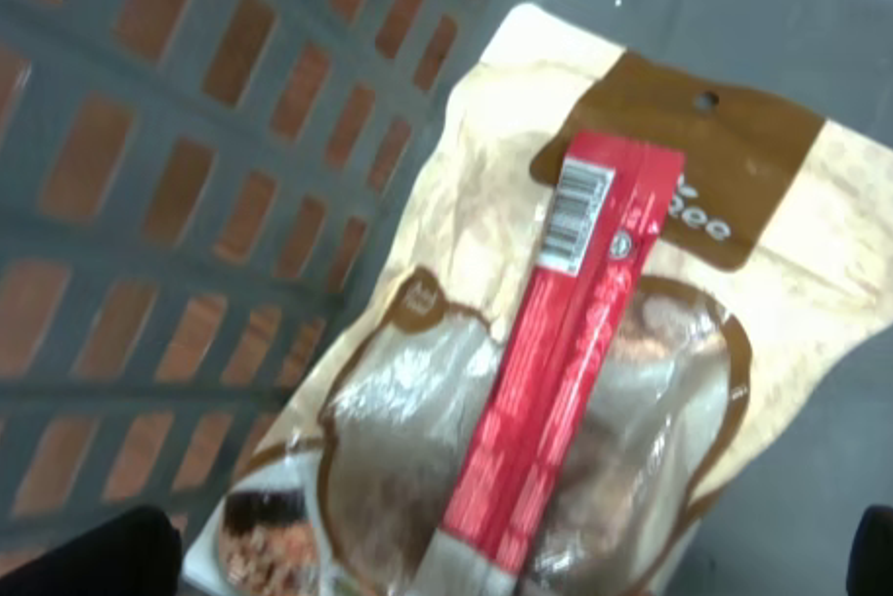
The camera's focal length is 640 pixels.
A robot computes the horizontal offset from the red stick pack at 550,395 to the tan pouch at 405,415 in image pixels, with x increasing rightward. Is that offset positive or negative?
A) positive B) negative
B)
If the red stick pack at 550,395 is tapped gently on its left side as the camera sees it, so it shifts a bit, are the tan pouch at 405,415 and the red stick pack at 550,395 closer together or further apart afterwards?
A) further apart B) closer together
A)
